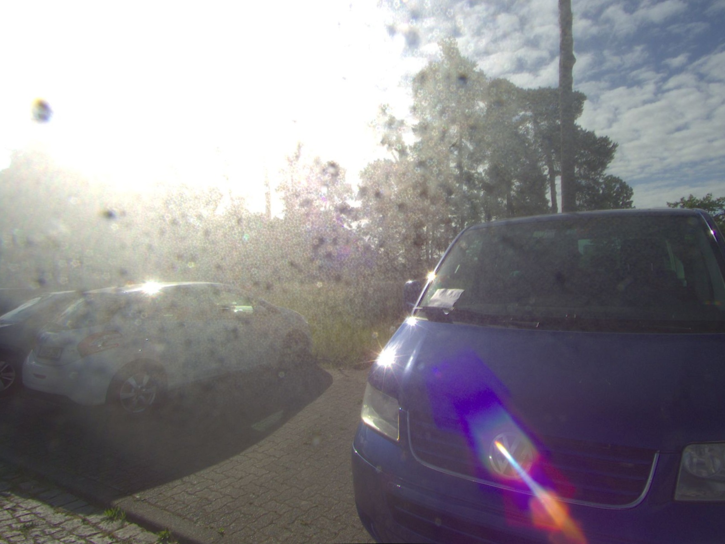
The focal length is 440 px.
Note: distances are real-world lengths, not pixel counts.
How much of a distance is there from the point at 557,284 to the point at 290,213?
60325mm

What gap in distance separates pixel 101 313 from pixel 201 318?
1.12 metres

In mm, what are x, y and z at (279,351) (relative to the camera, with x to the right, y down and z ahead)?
(-1278, 1169, 6880)

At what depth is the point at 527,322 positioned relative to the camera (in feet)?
7.34

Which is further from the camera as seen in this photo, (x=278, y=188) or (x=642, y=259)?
(x=278, y=188)

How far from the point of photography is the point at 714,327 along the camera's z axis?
189 cm

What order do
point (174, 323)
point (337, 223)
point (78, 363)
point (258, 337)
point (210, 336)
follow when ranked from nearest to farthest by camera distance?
point (78, 363)
point (174, 323)
point (210, 336)
point (258, 337)
point (337, 223)

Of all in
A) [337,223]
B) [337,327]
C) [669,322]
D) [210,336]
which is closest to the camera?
[669,322]

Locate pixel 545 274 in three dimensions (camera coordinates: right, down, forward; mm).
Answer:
(1491, 15, 3558)

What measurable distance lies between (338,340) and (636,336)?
22.5 feet

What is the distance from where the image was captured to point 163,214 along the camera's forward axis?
121 ft

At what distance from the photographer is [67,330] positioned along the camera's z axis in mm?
5025

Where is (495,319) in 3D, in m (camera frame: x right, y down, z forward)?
(0.72, 0.25, 2.39)

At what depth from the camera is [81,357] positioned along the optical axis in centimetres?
482

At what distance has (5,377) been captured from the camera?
21.4 feet

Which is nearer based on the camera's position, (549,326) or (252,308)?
(549,326)

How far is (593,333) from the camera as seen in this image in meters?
2.03

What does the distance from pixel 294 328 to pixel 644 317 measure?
5729 millimetres

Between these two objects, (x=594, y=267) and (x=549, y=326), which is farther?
(x=594, y=267)

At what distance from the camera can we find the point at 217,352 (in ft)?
19.5

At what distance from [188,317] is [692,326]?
5.26 metres

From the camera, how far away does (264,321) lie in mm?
6695

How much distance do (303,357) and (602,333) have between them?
5.86 m
